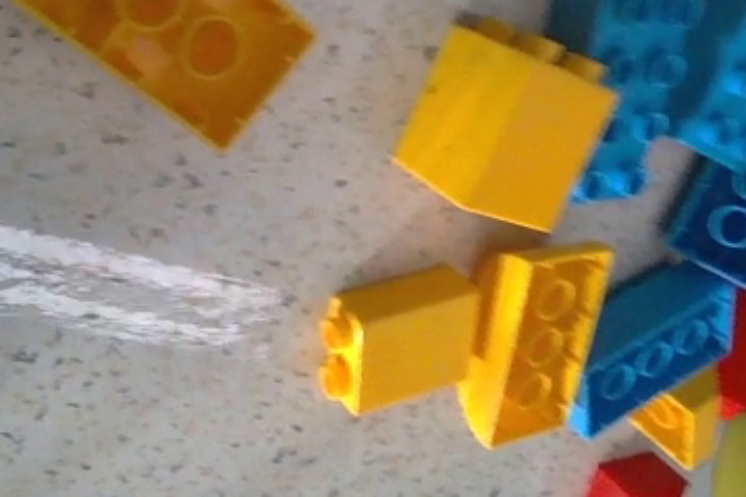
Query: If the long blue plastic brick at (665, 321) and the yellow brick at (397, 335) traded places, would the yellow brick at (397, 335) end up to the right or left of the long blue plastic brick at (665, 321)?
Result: Right.
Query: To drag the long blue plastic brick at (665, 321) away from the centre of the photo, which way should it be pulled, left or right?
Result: Right.
